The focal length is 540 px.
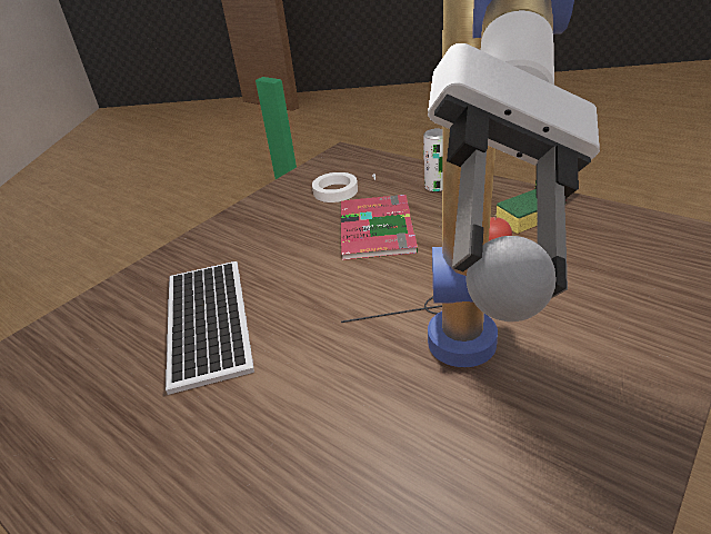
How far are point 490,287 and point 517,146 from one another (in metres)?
0.144

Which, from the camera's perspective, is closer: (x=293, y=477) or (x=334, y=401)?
(x=293, y=477)

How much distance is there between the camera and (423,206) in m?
1.182

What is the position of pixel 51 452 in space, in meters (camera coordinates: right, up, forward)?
(-0.415, -0.253, 0.734)

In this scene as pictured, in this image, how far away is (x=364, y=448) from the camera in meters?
0.691

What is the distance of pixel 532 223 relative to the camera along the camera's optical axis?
1.063 meters

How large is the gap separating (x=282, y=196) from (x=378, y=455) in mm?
756

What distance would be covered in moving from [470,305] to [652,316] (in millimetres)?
319

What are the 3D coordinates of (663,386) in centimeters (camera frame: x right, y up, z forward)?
(41.7, -16.1, 72.6)

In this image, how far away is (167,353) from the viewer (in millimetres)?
855

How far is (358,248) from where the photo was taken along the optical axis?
1045 millimetres

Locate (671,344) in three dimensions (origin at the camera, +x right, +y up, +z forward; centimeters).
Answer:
(46.3, -11.3, 78.7)

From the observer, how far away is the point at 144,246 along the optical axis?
102.99 inches

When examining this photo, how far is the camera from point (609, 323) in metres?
0.834

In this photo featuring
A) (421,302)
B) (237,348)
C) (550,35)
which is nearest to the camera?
(550,35)

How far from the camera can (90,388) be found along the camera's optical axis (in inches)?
32.48

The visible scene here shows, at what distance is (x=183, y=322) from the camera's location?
91.3 cm

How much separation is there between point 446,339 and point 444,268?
129 millimetres

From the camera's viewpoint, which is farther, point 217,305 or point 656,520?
point 217,305

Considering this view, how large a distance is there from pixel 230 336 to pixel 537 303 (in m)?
0.630

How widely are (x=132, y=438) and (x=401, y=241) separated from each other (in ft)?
1.899

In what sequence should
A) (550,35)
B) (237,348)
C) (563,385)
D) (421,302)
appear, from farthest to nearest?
(421,302)
(237,348)
(563,385)
(550,35)

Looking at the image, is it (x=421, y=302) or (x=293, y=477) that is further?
(x=421, y=302)
